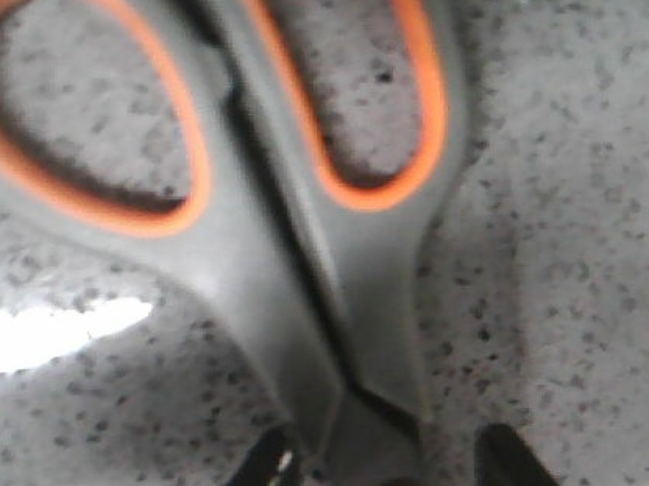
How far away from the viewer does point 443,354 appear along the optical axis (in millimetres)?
138

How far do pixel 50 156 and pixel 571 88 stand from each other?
89 millimetres

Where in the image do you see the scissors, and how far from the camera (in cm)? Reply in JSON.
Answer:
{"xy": [262, 276], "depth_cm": 12.3}

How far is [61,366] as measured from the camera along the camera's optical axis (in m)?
0.132

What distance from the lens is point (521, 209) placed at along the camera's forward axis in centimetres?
13.7

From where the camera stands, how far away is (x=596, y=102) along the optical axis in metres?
0.137

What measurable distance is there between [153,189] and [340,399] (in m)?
0.047

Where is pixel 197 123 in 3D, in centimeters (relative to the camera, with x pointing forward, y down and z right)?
(12.0, -1.8, -1.9)

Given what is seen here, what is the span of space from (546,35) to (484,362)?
2.37 inches

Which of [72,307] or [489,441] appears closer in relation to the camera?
[489,441]

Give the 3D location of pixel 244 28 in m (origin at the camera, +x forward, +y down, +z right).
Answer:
(0.119, -0.032, -0.012)

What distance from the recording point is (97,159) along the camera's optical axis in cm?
12.7

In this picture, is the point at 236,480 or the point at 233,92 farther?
the point at 233,92

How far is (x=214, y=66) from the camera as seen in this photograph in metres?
0.120

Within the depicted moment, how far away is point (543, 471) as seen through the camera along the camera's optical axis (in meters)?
0.093

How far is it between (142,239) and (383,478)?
0.188ft

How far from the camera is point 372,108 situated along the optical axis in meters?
0.131
